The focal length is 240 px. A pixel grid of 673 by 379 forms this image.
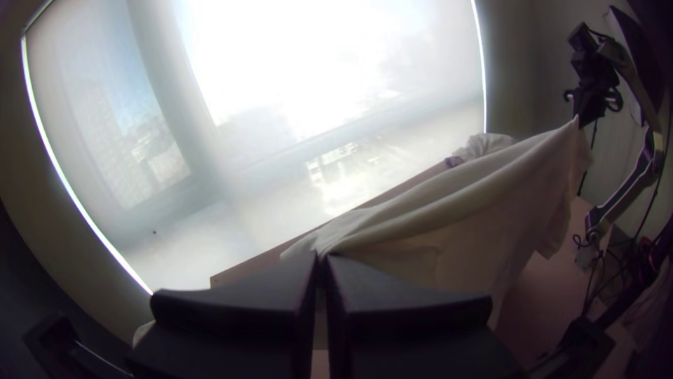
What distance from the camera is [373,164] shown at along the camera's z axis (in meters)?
0.924

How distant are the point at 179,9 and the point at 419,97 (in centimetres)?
90.9

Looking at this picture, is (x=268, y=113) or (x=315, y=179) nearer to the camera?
(x=268, y=113)

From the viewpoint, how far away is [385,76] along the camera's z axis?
0.769m

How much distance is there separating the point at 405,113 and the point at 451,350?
953 millimetres

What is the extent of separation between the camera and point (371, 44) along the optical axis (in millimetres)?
693

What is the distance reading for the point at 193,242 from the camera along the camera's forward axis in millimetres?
817

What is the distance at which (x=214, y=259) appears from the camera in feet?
2.872

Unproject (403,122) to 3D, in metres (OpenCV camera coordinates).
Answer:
(0.329, -0.282, 0.880)

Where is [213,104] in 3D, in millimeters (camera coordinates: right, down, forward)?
(-315, -268, 635)

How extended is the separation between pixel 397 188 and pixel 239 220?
583mm

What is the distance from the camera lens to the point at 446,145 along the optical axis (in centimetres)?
101.3

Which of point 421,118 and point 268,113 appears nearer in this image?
point 268,113

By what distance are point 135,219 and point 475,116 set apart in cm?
157.2

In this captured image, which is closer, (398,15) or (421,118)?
(398,15)

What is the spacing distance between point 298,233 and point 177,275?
560 mm

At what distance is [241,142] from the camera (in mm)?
723

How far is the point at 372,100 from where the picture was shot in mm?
797

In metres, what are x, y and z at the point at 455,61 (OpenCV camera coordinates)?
(0.590, -0.577, 0.814)

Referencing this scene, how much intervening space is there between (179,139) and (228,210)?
301mm

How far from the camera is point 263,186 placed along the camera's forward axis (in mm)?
816
